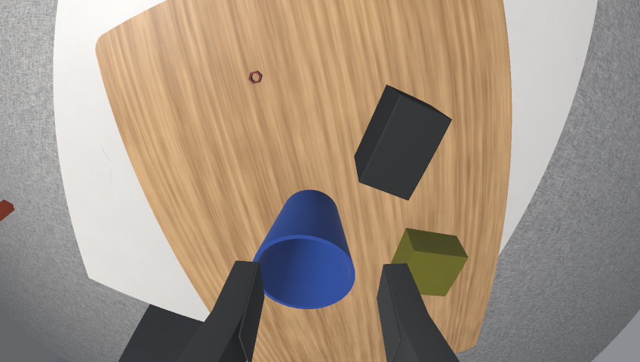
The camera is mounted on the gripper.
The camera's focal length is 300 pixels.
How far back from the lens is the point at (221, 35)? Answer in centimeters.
21.3 cm
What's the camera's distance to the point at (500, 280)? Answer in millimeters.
1542 mm
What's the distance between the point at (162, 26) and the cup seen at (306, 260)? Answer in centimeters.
24.8 cm
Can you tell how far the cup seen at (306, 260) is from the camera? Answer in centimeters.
26.3 cm
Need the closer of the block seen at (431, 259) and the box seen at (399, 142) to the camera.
the box
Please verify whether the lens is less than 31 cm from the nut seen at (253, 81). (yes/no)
yes
